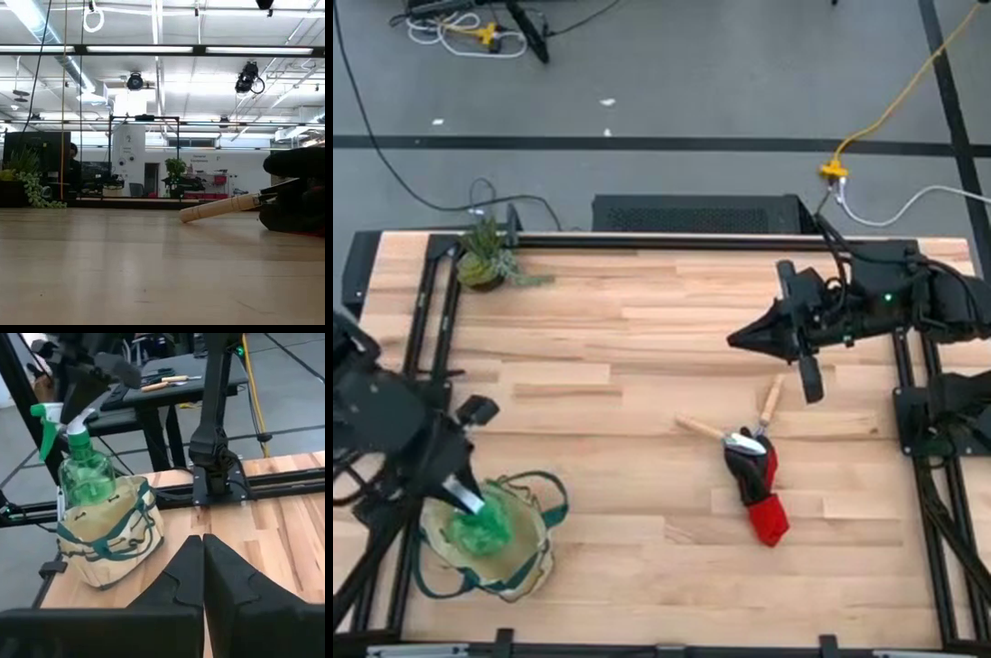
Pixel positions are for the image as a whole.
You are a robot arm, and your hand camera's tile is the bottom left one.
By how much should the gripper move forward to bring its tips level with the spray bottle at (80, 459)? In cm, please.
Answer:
33.6cm
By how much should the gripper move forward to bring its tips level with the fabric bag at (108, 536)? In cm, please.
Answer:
32.9cm
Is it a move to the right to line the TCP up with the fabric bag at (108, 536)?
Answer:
nope
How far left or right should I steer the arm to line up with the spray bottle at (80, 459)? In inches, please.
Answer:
left by 5.9in
